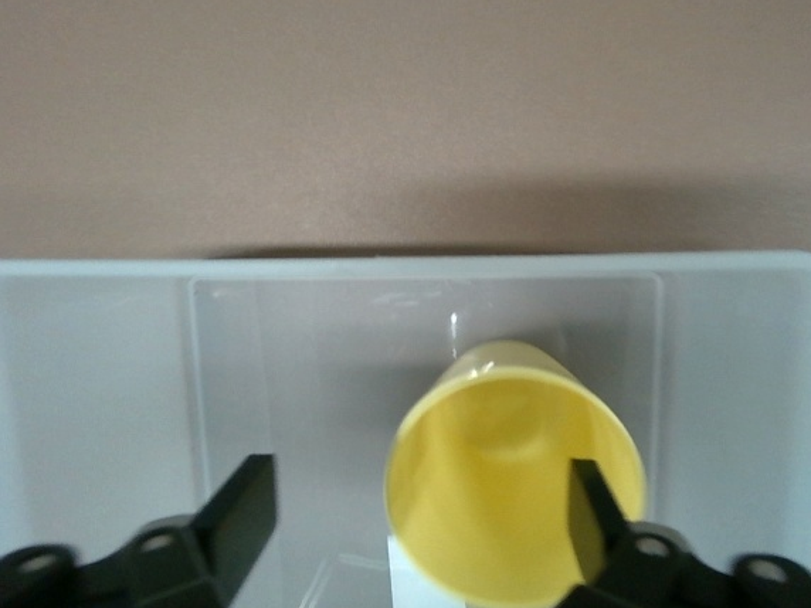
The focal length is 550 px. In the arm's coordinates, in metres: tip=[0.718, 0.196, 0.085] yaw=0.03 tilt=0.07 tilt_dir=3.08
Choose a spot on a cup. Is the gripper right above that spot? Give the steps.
Cup: at (477, 472)
Where the gripper would land: (445, 417)
Gap right in the picture ≈ 0.013 m
Gap up in the picture ≈ -0.023 m
Picture right, in the arm's axes = (cos(yaw), sin(yaw)) = (cos(0.03), sin(0.03)) = (1.000, 0.030)
Picture up, in the arm's axes = (-sin(yaw), cos(yaw)) = (-0.030, 1.000)
Move = gap right × picture right + gap up × picture up = 0.013 × (1.000, 0.030) + (-0.023) × (-0.030, 1.000) = (0.014, -0.023) m
Target = tip + move = (0.718, 0.196) + (0.014, -0.023) = (0.732, 0.173) m
Distance to move = √(0.014² + (-0.023)²) = 0.027 m
Lined up (within 0.02 m)? 0.027 ≥ 0.02, so no
